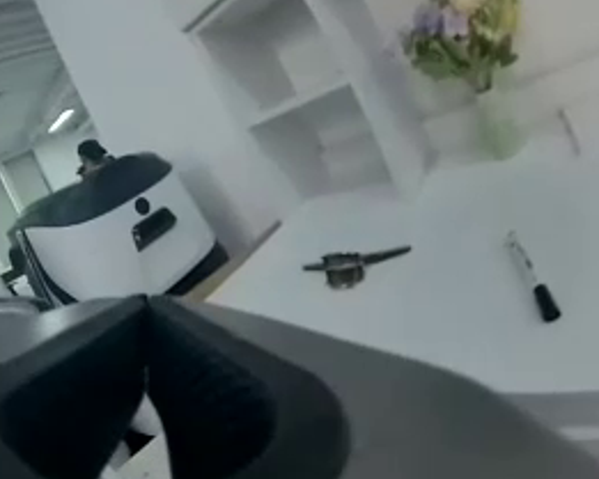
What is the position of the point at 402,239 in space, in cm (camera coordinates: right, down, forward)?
(16.3, 0.3, 59.5)

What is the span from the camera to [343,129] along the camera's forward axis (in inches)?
35.76

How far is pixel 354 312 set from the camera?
1.601 feet

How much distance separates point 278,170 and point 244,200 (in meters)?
0.466

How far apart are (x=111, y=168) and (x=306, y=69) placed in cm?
62.6

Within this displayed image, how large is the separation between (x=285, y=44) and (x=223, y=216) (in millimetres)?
730

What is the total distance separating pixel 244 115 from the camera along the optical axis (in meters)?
0.732

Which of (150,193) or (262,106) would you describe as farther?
(150,193)

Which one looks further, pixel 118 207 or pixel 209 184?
pixel 209 184

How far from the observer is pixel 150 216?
964 millimetres

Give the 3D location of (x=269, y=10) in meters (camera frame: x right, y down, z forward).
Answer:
(-0.038, -0.575, 0.774)

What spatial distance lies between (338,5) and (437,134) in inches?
14.31

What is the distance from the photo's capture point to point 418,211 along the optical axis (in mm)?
641

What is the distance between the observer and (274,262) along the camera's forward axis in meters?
0.701

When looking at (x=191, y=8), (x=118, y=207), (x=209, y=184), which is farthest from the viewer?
(x=209, y=184)

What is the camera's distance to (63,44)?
1259 mm

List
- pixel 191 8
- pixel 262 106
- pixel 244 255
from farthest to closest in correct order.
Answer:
1. pixel 244 255
2. pixel 262 106
3. pixel 191 8

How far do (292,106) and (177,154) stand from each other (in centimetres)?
78.9

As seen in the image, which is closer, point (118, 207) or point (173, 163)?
point (118, 207)

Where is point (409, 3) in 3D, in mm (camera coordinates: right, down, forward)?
(271, -465, 657)

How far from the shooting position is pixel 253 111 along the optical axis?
2.488 ft

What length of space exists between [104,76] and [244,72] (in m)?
0.945

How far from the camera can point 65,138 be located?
363.2 cm
